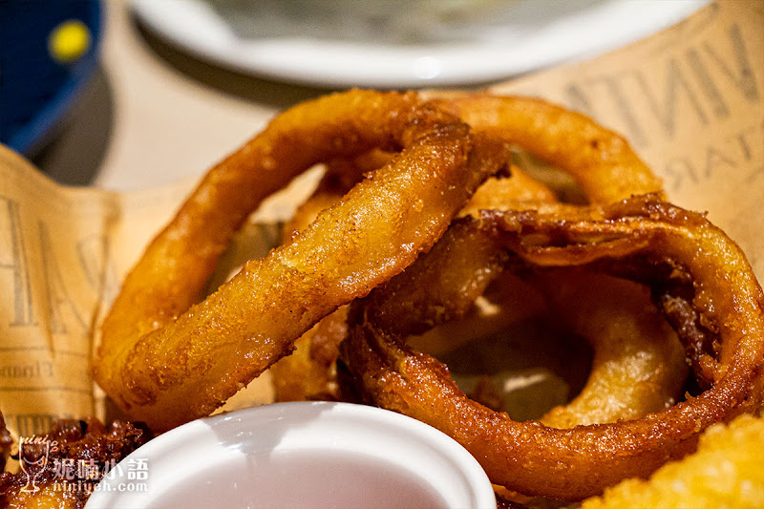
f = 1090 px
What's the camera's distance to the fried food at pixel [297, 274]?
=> Approximately 17.4 cm.
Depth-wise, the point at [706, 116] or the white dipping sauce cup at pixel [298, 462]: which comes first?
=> The white dipping sauce cup at pixel [298, 462].
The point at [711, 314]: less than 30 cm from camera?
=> Yep.
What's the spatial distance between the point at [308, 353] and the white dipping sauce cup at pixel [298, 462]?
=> Approximately 3.6 cm.
